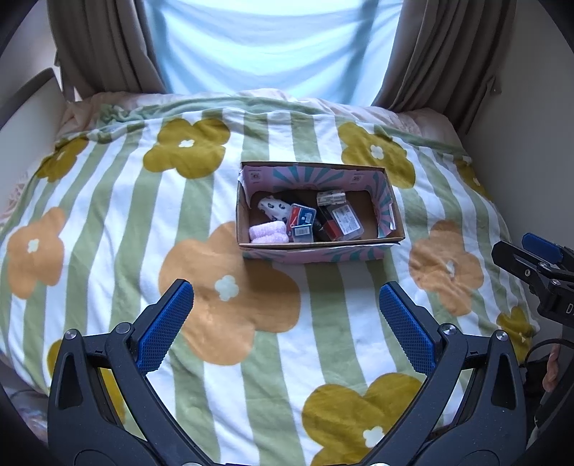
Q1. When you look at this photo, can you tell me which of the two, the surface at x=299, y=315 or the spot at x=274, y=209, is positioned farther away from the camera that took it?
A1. the spot at x=274, y=209

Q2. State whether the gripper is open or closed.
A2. The gripper is open.

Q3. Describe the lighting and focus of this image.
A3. Bright window light, mostly sharp focus

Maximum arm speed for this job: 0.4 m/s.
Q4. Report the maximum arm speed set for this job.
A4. The maximum arm speed is 0.4 m/s.

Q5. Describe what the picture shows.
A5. An open box holding several small items sits on a bed with striped, flower-patterned bedding, seen from above between two black gripper fingers with blue pads.

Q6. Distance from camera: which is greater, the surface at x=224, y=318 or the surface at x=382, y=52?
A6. the surface at x=382, y=52

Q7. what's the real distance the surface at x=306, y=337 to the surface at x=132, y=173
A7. approx. 0.631 meters

